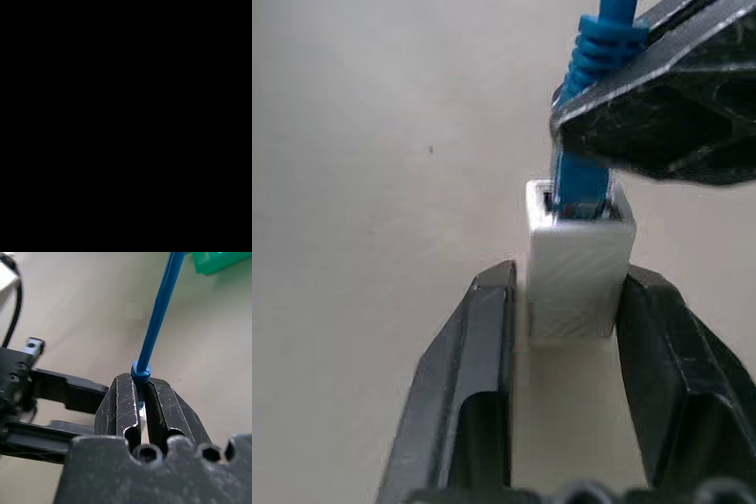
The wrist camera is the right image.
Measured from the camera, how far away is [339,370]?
0.095m

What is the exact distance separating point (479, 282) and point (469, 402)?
0.095ft

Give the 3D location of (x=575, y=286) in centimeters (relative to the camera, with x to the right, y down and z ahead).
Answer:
(1.4, 0.7, 8.3)

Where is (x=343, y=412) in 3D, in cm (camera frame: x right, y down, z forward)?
(-3.5, 3.5, 9.1)

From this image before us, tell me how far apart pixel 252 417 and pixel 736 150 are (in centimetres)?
10.5

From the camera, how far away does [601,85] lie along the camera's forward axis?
0.060 meters

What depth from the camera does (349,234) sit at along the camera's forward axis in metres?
0.107

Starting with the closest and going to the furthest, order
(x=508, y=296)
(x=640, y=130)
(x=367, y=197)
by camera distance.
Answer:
(x=640, y=130), (x=508, y=296), (x=367, y=197)

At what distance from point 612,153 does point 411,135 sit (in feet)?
0.253

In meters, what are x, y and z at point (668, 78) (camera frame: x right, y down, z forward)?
(0.023, -0.024, 0.056)

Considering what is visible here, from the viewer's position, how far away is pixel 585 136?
0.200 feet

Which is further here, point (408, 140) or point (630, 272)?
point (408, 140)

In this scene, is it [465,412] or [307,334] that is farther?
[307,334]

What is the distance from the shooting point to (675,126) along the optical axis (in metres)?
0.060

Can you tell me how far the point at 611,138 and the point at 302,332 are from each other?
8.0 centimetres

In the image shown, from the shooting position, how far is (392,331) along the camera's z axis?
0.327 feet

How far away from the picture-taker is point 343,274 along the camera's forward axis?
0.103 m

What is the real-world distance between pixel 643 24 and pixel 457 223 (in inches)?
2.61

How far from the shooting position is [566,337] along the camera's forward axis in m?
0.095

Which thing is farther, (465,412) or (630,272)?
(630,272)

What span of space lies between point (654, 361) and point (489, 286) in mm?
33

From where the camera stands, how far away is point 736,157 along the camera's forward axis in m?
0.060

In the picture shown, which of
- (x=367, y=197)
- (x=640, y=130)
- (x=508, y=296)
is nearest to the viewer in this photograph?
(x=640, y=130)
